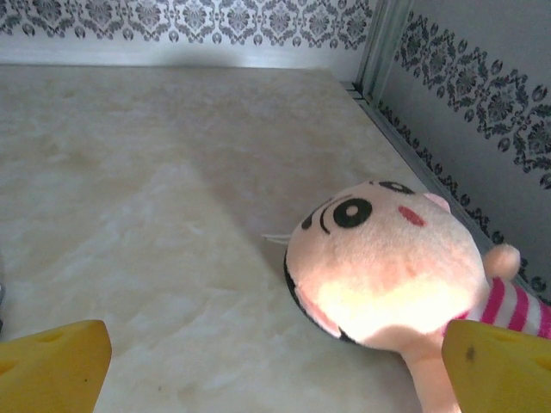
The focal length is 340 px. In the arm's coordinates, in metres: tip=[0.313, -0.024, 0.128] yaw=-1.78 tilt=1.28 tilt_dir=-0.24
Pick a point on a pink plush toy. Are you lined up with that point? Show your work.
Pink plush toy: pixel (387, 268)
Going straight down, the gripper lands: below the image
Gap right in the image ≈ 0.058 m
Gap up in the image ≈ 0.056 m
Image right, in the arm's axes = (cos(yaw), sin(yaw)) = (cos(-1.78), sin(-1.78)) = (-0.208, -0.978)
Image up, in the arm's axes = (-sin(yaw), cos(yaw)) = (0.978, -0.208)
Move = gap right × image right + gap up × image up = 0.058 × (-0.208, -0.978) + 0.056 × (0.978, -0.208) = (0.043, -0.068) m
Target = tip + move = (0.313, -0.024) + (0.043, -0.068) = (0.356, -0.092) m
Length of the move = √(0.043² + (-0.068)²) = 0.080 m
Lined up (within 0.02 m)? 0.080 ≥ 0.02, so no
